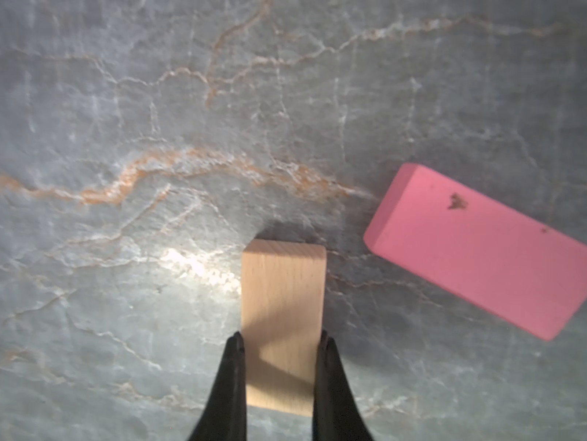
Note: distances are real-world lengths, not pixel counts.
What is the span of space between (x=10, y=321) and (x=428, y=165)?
0.665 feet

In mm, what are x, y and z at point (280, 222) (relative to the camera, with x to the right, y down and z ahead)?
(-5, 1, 95)

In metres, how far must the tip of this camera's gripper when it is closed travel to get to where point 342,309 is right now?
0.031

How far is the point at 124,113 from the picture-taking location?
9.0 cm

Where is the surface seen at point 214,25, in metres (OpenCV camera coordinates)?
(-0.028, -0.063, 0.082)

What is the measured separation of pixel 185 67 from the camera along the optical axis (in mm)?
86

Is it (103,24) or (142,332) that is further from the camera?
(142,332)

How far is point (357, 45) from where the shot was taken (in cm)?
8.1

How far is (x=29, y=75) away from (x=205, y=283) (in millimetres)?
105

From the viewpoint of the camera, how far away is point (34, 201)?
0.101 meters

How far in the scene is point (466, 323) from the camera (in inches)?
3.86

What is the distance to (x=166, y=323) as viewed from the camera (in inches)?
4.28

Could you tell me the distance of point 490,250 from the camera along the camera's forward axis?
0.254 feet

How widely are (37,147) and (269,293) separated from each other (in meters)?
0.113

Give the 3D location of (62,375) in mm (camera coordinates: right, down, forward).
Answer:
(-120, 75, 120)

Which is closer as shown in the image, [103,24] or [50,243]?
[103,24]

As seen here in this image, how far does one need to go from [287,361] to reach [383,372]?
43mm

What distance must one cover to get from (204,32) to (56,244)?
0.350 ft

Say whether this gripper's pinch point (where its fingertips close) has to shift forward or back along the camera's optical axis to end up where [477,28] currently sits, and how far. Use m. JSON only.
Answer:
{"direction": "back", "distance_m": 0.018}

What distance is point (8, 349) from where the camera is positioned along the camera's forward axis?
12.0cm

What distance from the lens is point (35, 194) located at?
100mm

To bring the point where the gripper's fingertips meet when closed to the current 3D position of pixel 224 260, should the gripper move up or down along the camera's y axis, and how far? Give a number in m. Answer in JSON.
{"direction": "up", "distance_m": 0.034}

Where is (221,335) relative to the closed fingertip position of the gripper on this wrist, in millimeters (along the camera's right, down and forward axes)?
(-25, -2, 12)

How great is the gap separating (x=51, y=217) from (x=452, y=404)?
18.5cm

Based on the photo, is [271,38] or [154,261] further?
[154,261]
